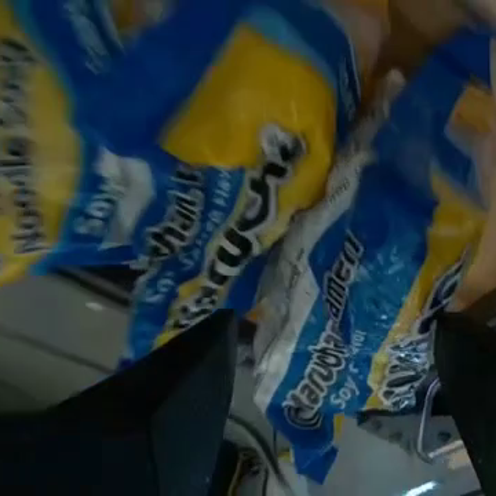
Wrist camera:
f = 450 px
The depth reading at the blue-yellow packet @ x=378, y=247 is 8.6 centimetres.
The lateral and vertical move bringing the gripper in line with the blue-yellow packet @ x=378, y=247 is 0.4 centimetres to the right and 2.7 centimetres up.
